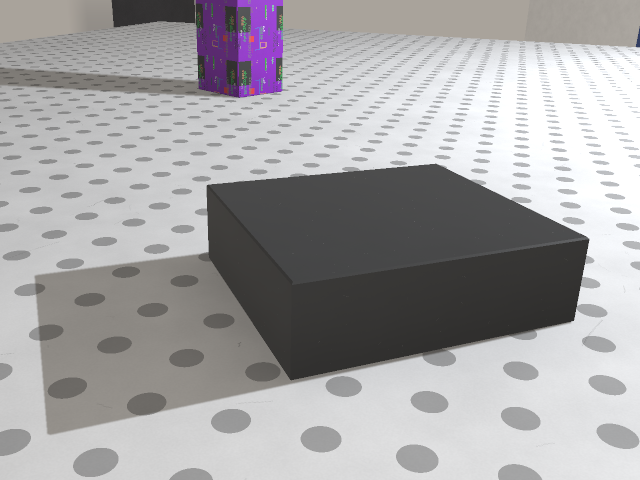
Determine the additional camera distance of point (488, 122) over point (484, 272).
16.7 inches behind.
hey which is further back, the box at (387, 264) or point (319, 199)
The farther one is point (319, 199).
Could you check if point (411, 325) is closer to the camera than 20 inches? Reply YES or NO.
YES
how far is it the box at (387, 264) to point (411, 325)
About 1.1 inches.
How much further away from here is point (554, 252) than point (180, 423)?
Point (554, 252) is 2.1 inches farther back.
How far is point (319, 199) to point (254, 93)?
Around 19.8 inches.
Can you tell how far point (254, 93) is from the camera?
Looks like 31.4 inches.
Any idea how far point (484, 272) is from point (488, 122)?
That's roughly 18.0 inches.
